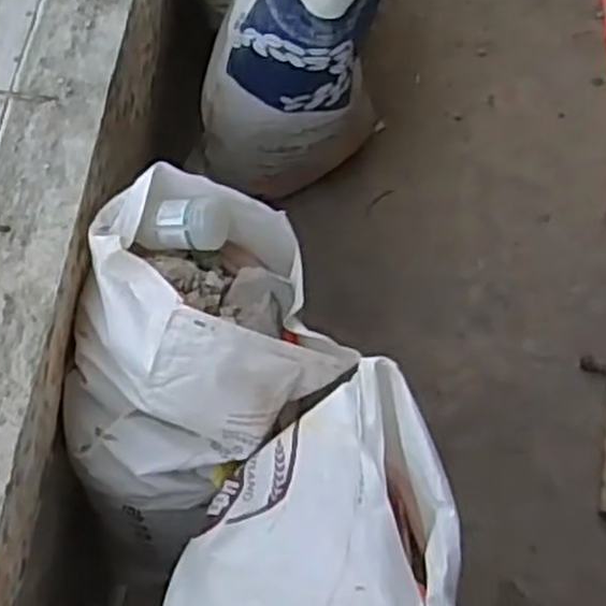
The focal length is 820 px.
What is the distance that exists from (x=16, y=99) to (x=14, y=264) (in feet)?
0.810

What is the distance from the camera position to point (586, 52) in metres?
1.860

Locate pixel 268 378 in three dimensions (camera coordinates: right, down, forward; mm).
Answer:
(-41, 82, 925)

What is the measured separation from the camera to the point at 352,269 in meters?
1.642

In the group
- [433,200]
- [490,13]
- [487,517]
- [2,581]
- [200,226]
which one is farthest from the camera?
[490,13]

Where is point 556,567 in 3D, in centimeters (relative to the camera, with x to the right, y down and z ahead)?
(40.2, 42.5, 145.3)

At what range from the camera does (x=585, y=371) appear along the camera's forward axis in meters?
1.538

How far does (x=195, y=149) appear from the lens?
1567mm

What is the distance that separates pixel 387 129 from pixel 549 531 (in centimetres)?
81.6

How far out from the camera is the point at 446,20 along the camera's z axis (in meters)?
1.917

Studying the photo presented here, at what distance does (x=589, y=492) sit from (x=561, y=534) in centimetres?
8.3

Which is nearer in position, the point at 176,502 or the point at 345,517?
the point at 345,517

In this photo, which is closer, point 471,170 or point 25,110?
point 25,110

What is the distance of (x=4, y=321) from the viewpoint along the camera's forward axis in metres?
0.882

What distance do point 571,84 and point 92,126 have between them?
1.185 meters

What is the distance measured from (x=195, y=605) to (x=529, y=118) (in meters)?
1.266

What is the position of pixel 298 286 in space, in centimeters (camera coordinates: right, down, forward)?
(-0.8, -2.2, 100.8)

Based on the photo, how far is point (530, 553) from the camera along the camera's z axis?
1.467 metres

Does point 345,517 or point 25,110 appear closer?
point 345,517

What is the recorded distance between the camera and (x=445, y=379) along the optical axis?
1.561 meters

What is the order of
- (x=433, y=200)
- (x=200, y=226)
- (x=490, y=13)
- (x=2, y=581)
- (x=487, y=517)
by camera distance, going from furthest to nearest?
(x=490, y=13)
(x=433, y=200)
(x=487, y=517)
(x=200, y=226)
(x=2, y=581)

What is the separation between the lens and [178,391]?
0.913 metres

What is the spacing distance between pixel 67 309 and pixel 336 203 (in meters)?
0.811
